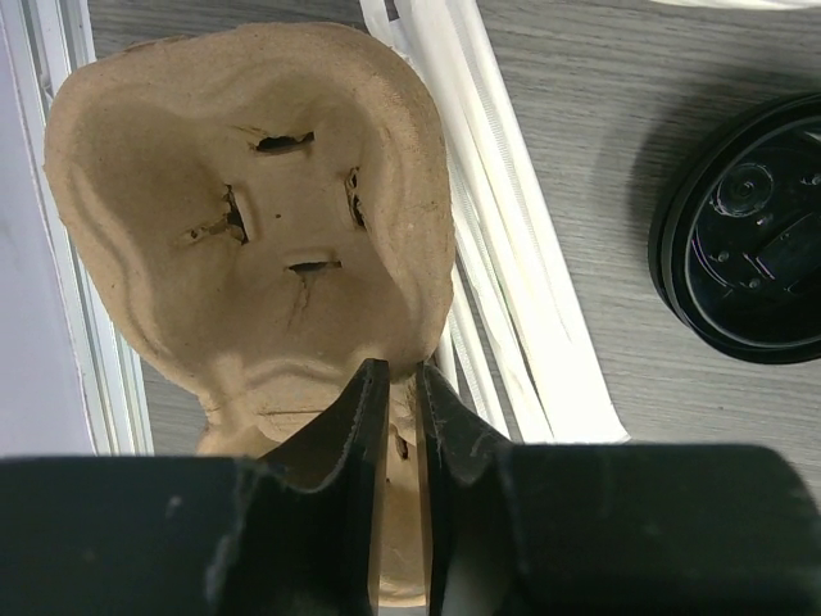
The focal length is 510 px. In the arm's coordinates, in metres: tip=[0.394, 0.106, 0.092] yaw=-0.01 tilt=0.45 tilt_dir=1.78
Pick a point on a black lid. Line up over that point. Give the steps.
Black lid: pixel (736, 225)
Where the gripper would land: (402, 363)
Gap right in the image ≈ 0.114 m
Gap up in the image ≈ 0.033 m
Image right, in the arm's axes = (cos(yaw), sin(yaw)) = (cos(-0.01), sin(-0.01)) = (1.000, -0.010)
Image up, in the arm's axes = (-sin(yaw), cos(yaw)) = (0.010, 1.000)
Move = gap right × image right + gap up × image up = 0.114 × (1.000, -0.010) + 0.033 × (0.010, 1.000) = (0.114, 0.032) m
Target = tip + move = (0.394, 0.106) + (0.114, 0.032) = (0.508, 0.138) m
Length of the move = √(0.114² + 0.032²) = 0.118 m
Lined up before the move (within 0.02 m)? 0.118 ≥ 0.02, so no
